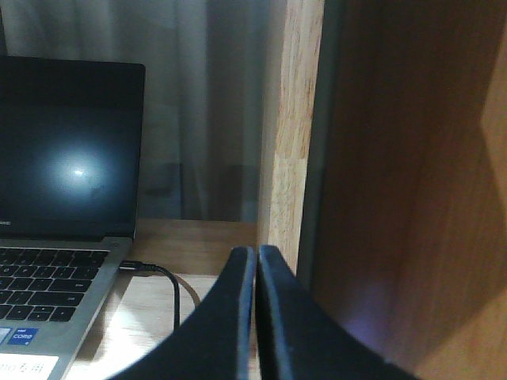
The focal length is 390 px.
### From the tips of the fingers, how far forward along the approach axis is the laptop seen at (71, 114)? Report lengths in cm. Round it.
38 centimetres

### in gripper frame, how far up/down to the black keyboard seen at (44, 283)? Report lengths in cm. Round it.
Down: 17 centimetres

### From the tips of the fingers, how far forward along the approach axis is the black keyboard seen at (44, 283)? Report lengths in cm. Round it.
23 centimetres

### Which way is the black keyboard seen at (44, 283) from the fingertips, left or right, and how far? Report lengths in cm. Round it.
Left: 20 centimetres

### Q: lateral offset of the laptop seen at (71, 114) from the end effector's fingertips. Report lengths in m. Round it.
Left: 0.22 metres

